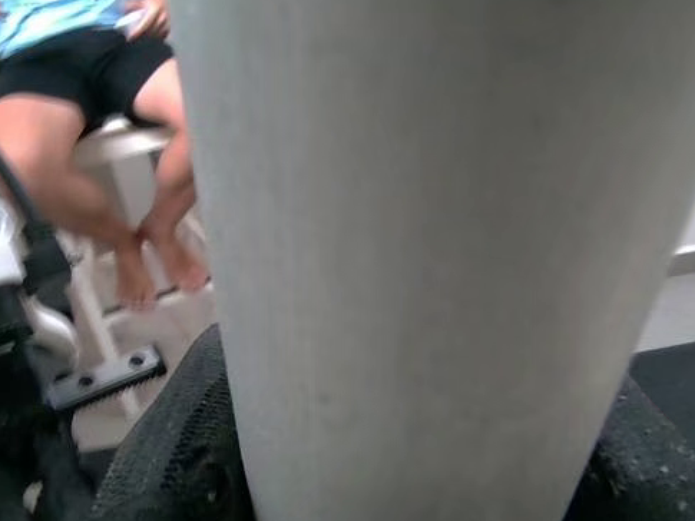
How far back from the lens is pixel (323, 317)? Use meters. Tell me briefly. The depth of pixel (323, 317) is 0.055 meters.
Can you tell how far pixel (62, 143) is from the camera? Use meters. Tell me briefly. The depth of pixel (62, 143) is 0.989 meters.
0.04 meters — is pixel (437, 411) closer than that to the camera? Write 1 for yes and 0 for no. 0
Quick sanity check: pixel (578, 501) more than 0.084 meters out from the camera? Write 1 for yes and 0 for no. 0
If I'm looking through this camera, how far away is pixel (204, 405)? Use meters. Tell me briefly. Looking through the camera, pixel (204, 405) is about 0.065 meters away.
